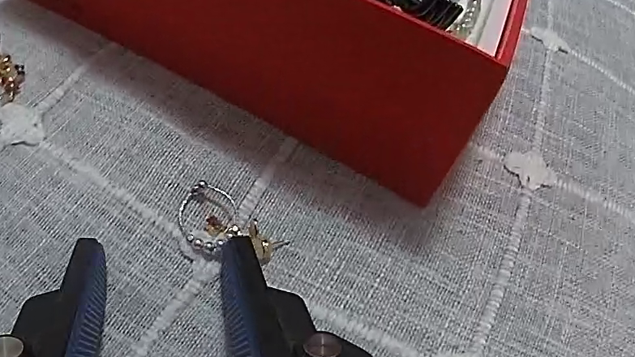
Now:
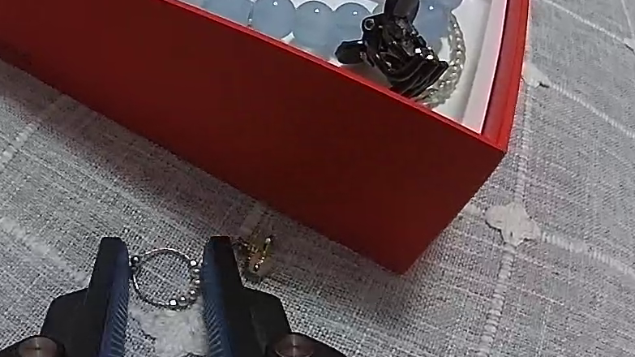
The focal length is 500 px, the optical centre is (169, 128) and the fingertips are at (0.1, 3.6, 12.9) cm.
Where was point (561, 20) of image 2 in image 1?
out of view
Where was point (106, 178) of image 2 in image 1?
[150, 110]
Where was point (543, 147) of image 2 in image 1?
[561, 104]
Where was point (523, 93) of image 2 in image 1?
[542, 55]
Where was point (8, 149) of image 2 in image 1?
[60, 87]
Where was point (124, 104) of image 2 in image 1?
[169, 45]
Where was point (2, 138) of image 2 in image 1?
[54, 77]
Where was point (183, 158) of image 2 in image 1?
[221, 96]
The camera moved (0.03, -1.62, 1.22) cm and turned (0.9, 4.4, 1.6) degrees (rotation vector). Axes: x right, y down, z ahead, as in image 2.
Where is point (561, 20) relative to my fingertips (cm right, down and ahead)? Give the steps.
Match in image 1: out of view, so can't triangulate
Estimated depth ≈ 17.9 cm
Right of the camera ≈ 18.7 cm
Down from the camera ≈ -5.1 cm
Offset = (right, down, depth) − fingertips = (18.7, -5.1, 17.9) − (0.1, 3.6, 12.9) = (18.6, -8.7, 5.0) cm
If I closed now, would that point be between the fingertips? no
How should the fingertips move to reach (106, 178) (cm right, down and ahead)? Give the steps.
Match in image 1: (150, 110)
Lens distortion: small
Corrected for the turn = (150, 110) rotated by (-0.9, -4.4, -1.6) degrees = (111, 119)
Shift in y = 119 − 178 = -59 px
Pixels from centre = 119 − 128 = -9 px
Depth = (focal length × move down − pixels from centre × move ahead) / shift = (500 × (-1.62) − (-9) × 1.22) / (-59) = (-810 − (-10.98)) / (-59) = -799.02 / (-59) = 13.5 cm
Right of the camera = (x − centre x) × depth / focal length = (106 − 169) × 13.5 / 500 = -1.7 cm
Down from the camera = (y − centre y) × depth / focal length = (178 − 128) × 13.5 / 500 = 1.4 cm
Offset = (right, down, depth) − fingertips = (-1.7, 1.4, 13.5) − (0.1, 3.6, 12.9) = (-1.8, -2.2, 0.6) cm
If I closed now, would that point be between the fingertips? no
